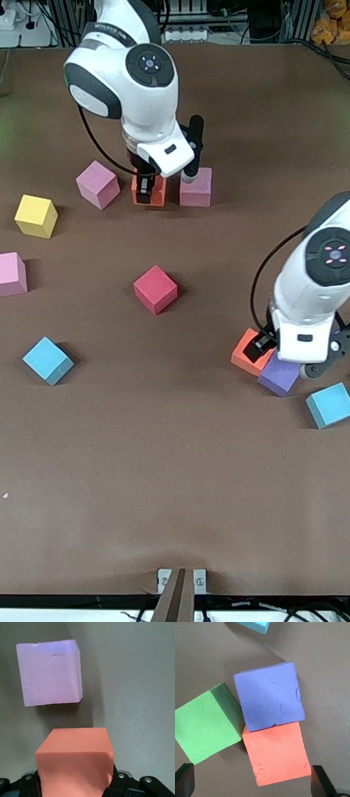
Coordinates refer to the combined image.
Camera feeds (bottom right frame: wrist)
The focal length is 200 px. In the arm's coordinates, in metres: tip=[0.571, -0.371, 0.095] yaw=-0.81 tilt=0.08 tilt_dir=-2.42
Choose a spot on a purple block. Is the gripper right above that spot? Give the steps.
Purple block: at (269, 696)
Where the gripper would land: (255, 754)
Offset right in the image: about 0.015 m
Offset up in the image: about 0.059 m
Image right, in the arm's axes = (cos(yaw), sin(yaw)) = (cos(-0.81), sin(-0.81)) = (0.689, -0.724)
Image up, in the arm's axes = (-sin(yaw), cos(yaw)) = (0.724, 0.689)
Move = offset right * image right + offset up * image up = 0.015 * (0.689, -0.724) + 0.059 * (0.724, 0.689) = (0.053, 0.030) m
New position = tip + move = (0.571, -0.371) + (0.053, 0.030) = (0.624, -0.341) m
Length of the move = sqrt(0.053^2 + 0.030^2) = 0.061 m
Lined up (within 0.02 m)? 0.061 >= 0.02, so no
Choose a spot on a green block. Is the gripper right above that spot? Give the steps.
Green block: at (202, 728)
Where the gripper would land: (255, 754)
Offset right in the image: about -0.052 m
Offset up in the image: about 0.028 m
Image right, in the arm's axes = (cos(yaw), sin(yaw)) = (cos(-0.81), sin(-0.81)) = (0.689, -0.724)
Image up, in the arm's axes = (-sin(yaw), cos(yaw)) = (0.724, 0.689)
Move = offset right * image right + offset up * image up = -0.052 * (0.689, -0.724) + 0.028 * (0.724, 0.689) = (-0.016, 0.057) m
New position = tip + move = (0.571, -0.371) + (-0.016, 0.057) = (0.555, -0.314) m
Length of the move = sqrt((-0.016)^2 + 0.057^2) = 0.059 m
Lined up (within 0.02 m)? 0.059 >= 0.02, so no
